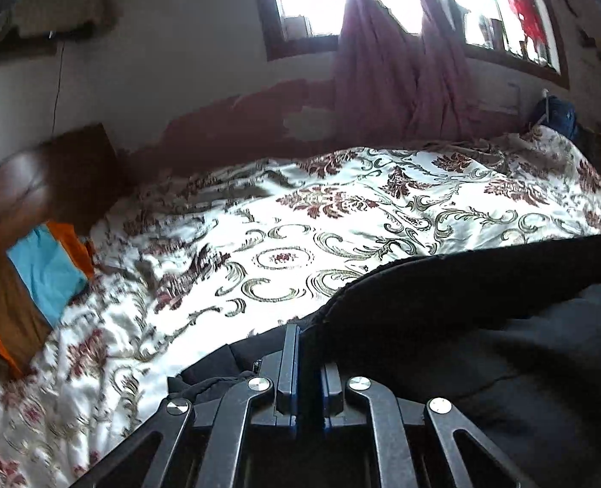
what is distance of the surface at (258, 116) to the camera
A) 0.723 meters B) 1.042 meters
B
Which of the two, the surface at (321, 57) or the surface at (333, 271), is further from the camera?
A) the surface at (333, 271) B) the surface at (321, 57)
B
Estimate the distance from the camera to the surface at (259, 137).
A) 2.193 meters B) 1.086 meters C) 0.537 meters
B
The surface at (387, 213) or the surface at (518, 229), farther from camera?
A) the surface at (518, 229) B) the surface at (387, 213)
B
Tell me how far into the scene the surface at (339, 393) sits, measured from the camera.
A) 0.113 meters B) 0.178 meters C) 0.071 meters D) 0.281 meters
C
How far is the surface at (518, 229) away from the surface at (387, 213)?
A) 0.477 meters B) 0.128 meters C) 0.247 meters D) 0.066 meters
C
